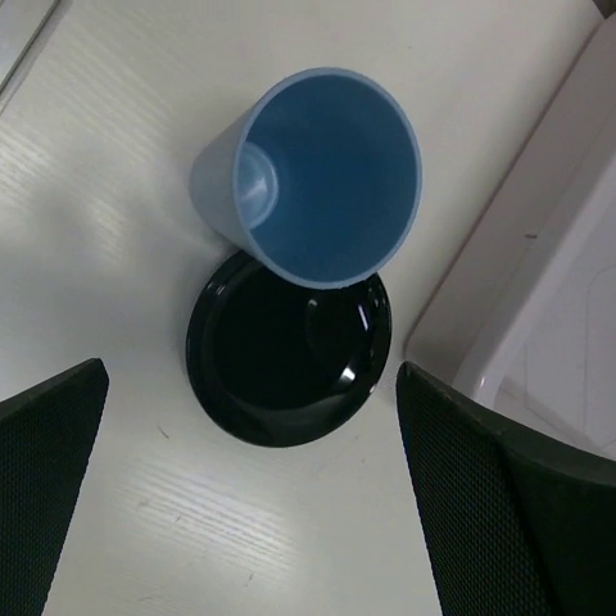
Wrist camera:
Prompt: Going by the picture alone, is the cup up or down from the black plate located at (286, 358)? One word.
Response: up

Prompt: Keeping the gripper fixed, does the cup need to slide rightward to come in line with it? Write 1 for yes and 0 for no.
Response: 0

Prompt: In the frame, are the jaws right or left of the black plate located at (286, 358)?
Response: left

